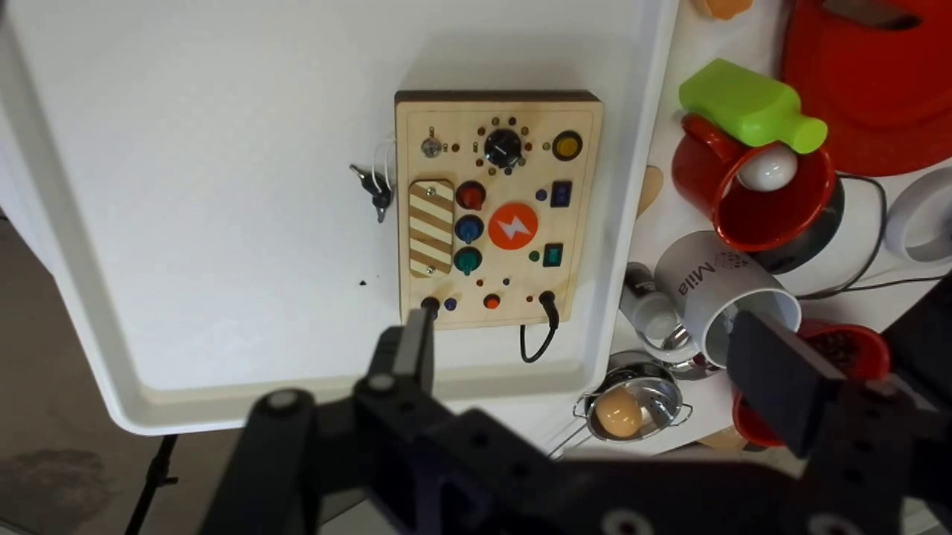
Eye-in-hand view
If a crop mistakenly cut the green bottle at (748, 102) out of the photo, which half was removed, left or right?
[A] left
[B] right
[B]
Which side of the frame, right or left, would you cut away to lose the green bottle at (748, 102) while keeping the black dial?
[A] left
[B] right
[B]
